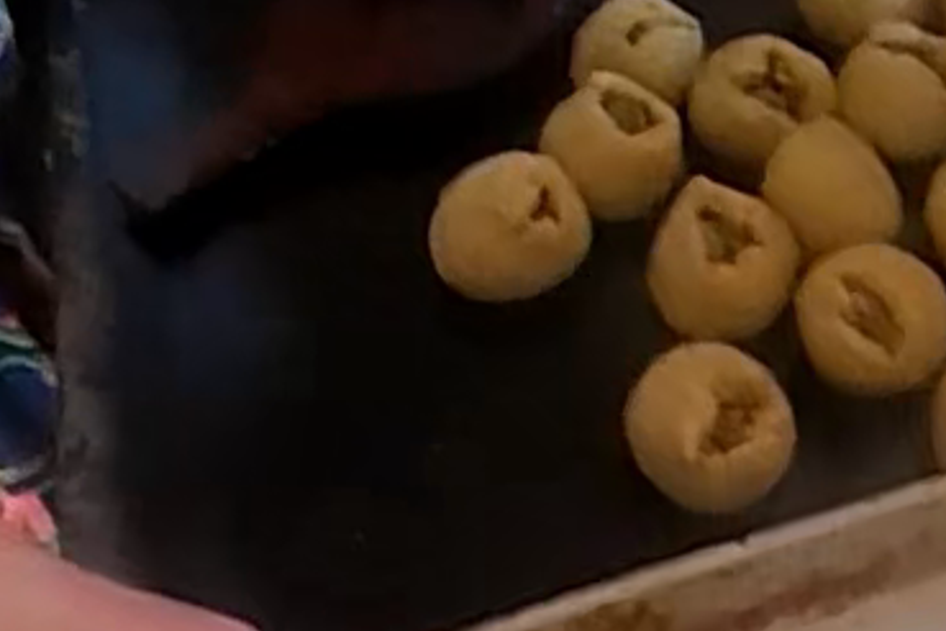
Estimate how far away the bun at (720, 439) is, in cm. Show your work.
Edge pixels: (710, 342), (710, 516)
Physical span ~ 7.9 cm
Span in the image = 516 - 342 = 174 px
Focal length ~ 1480 px
Distance = focal length * physical span / span in the image = 1480 * 7.9 / 174 = 67.2 cm
